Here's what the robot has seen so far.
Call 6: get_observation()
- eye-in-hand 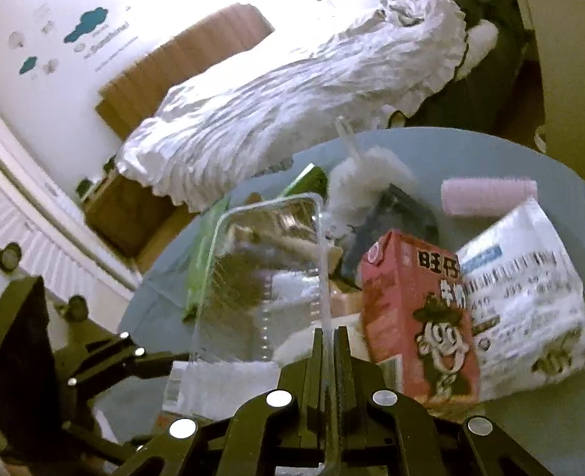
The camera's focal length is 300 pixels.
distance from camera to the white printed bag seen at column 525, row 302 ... 12.1 centimetres
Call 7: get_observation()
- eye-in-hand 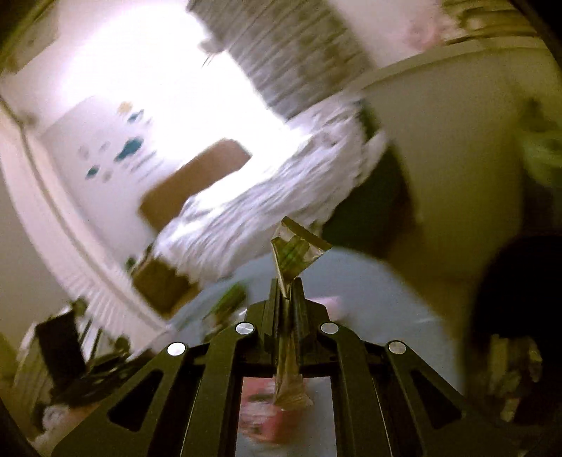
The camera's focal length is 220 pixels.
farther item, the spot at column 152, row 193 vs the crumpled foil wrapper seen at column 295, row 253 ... the spot at column 152, row 193
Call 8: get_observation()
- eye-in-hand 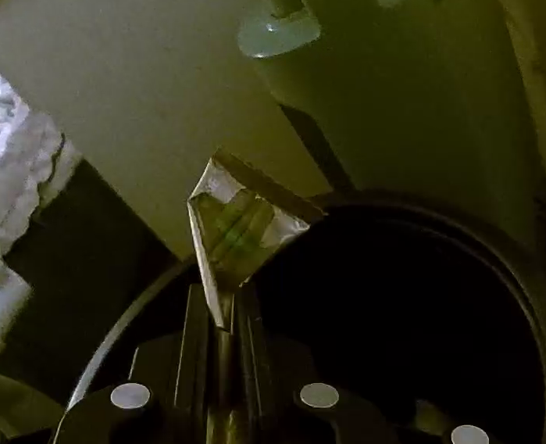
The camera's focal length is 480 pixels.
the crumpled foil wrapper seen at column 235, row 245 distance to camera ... 12.2 centimetres
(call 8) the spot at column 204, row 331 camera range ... 10.5 centimetres
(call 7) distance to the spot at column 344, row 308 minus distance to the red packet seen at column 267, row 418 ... 9.5 centimetres
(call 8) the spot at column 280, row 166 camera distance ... 60.5 centimetres
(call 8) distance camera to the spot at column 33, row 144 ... 95.2 centimetres
